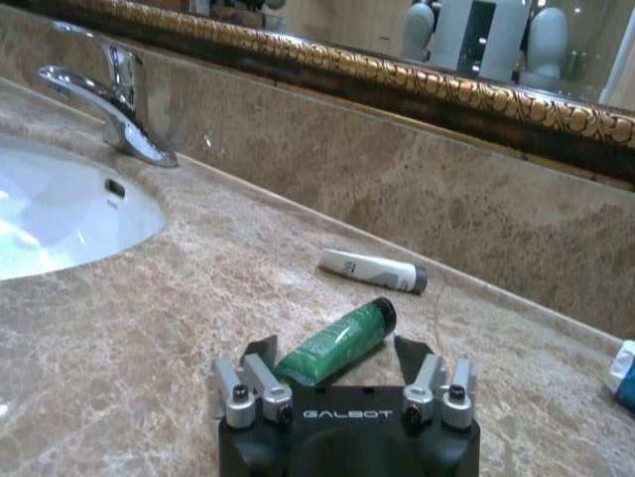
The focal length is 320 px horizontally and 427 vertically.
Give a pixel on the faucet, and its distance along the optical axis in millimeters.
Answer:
[112,94], 468 millimeters

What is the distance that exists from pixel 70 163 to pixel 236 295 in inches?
16.23

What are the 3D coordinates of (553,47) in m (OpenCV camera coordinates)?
(0.723, -0.457, 0.991)

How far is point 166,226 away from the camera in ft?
1.136

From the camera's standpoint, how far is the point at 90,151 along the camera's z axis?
51.7 cm

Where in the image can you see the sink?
[60,211]

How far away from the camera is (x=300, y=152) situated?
0.487 metres

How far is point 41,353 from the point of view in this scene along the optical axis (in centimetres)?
17.5

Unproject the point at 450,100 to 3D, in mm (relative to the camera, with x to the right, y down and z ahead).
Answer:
(162, -133, 397)

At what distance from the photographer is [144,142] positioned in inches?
19.58

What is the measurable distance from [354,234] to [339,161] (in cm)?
8.2

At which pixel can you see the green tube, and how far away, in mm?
[337, 341], 214 mm

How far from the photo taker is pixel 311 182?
1.590 ft

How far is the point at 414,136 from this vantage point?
1.387 ft

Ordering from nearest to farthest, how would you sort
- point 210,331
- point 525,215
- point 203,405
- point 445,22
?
point 203,405, point 210,331, point 525,215, point 445,22

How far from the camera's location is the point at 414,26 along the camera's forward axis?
1180 mm

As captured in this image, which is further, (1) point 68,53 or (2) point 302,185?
(1) point 68,53

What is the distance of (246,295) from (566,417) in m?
0.256

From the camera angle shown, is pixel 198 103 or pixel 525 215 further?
pixel 198 103

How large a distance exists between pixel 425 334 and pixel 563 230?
0.221 meters

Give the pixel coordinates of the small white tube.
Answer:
[372, 269]
